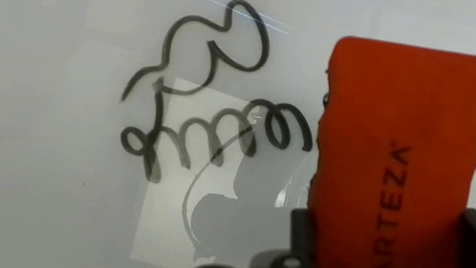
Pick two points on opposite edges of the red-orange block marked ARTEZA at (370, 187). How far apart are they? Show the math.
Actual size ≈ 5.0 cm
Edge pixels: (314, 178), (465, 203)
Apparent size = √((465 − 314)² + (203 − 178)²) = 153 px
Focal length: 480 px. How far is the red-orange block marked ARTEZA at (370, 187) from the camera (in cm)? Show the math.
Depth = focal length × actual size ÷ apparent size = 480 × 5.0 ÷ 153 = 15.7 cm
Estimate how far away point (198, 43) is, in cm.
29.3
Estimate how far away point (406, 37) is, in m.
0.286
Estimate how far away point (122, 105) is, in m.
0.295
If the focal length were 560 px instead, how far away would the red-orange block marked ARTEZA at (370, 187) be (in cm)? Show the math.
Depth = focal length × actual size ÷ apparent size = 560 × 5.0 ÷ 153 = 18.3 cm
